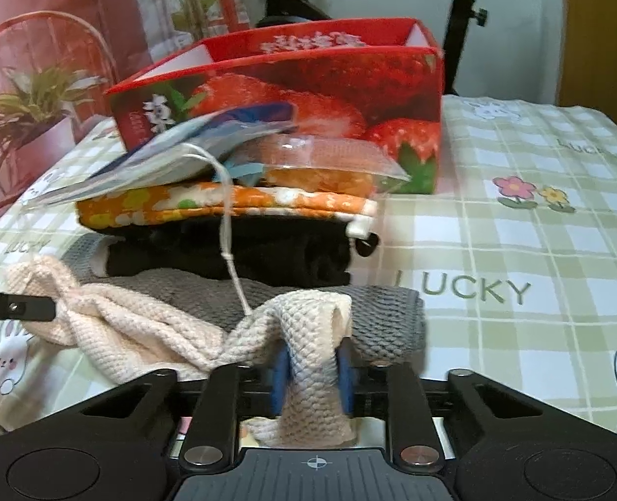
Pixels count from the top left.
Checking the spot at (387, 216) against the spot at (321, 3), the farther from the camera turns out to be the spot at (321, 3).
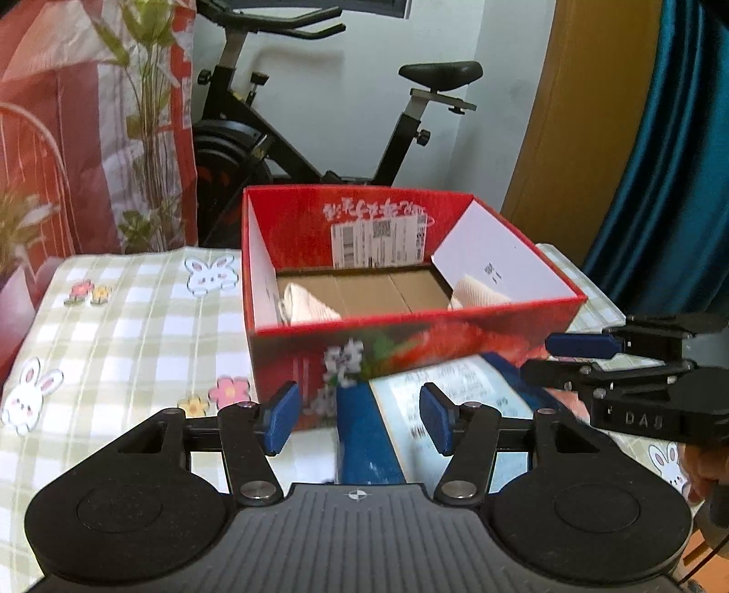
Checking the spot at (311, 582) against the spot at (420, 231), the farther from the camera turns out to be the spot at (420, 231).
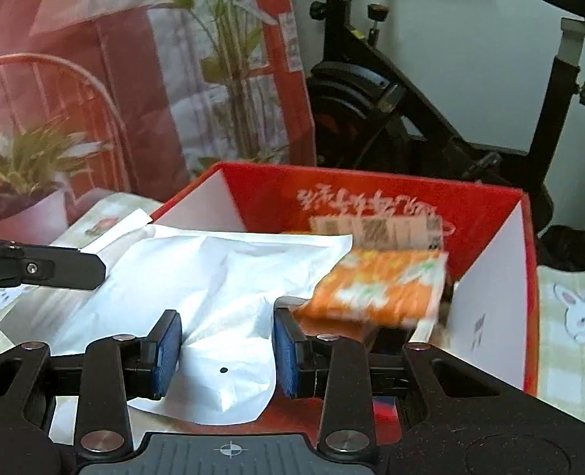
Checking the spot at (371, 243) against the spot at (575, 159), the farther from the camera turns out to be the spot at (575, 159).
